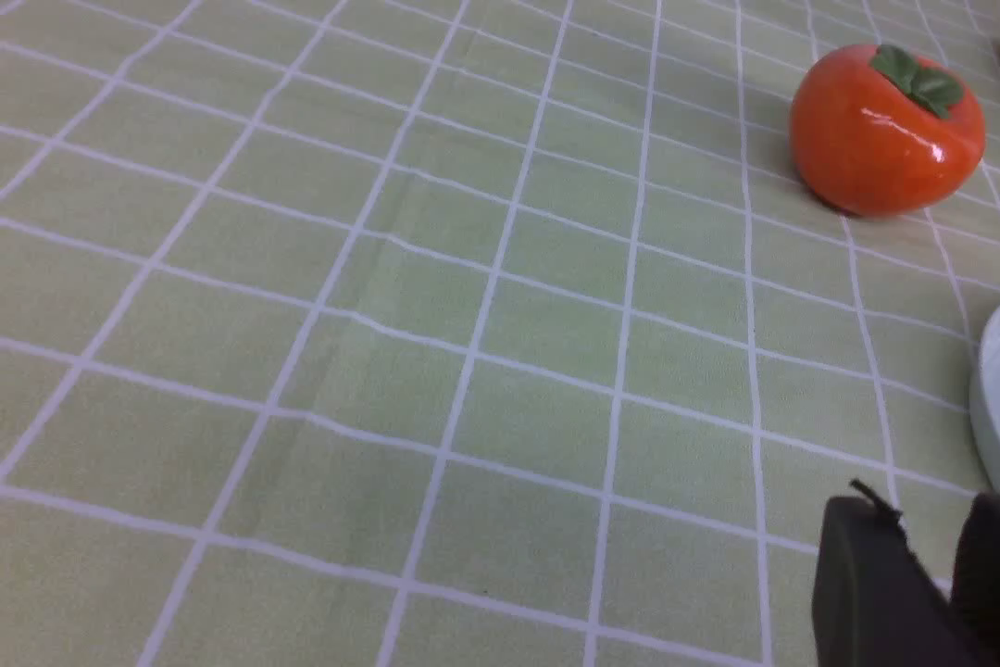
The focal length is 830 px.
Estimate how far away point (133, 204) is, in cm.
24.4
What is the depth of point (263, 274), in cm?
24.3
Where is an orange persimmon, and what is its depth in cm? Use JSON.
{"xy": [886, 117], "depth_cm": 33.0}
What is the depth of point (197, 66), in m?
0.297
